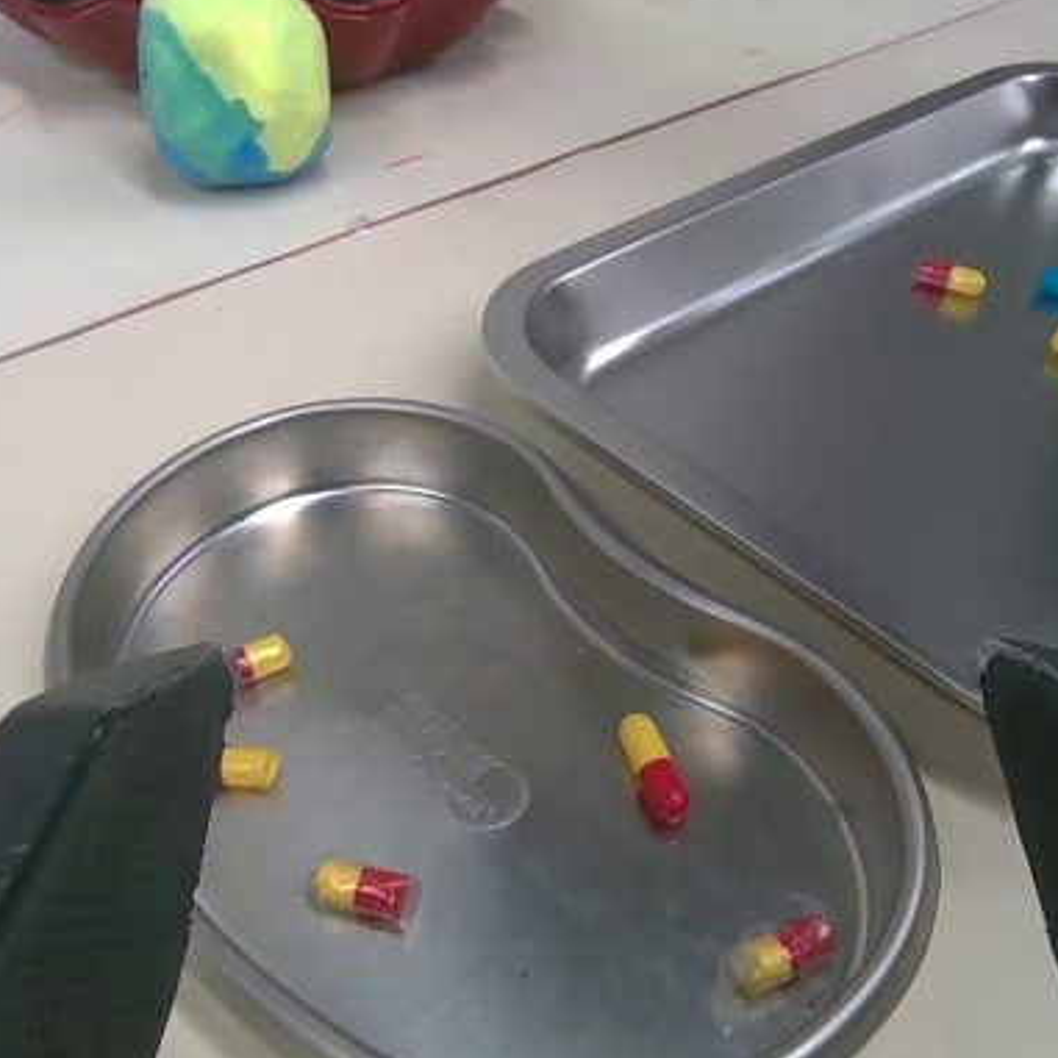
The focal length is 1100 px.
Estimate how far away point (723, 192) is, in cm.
33.2
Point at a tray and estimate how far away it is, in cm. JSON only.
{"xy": [476, 631], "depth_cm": 23.1}
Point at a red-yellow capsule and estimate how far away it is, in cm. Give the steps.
Pixel: (642, 745)
Opposite edges: (637, 715), (674, 825)
Apparent span = sqrt((674 - 637)^2 + (825 - 715)^2) = 116 px
Physical span ≈ 2.2 cm
Distance = focal length * physical span / apparent span = 1100 * 2.2 / 116 = 20.9 cm
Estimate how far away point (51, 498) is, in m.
0.263
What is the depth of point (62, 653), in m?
0.199
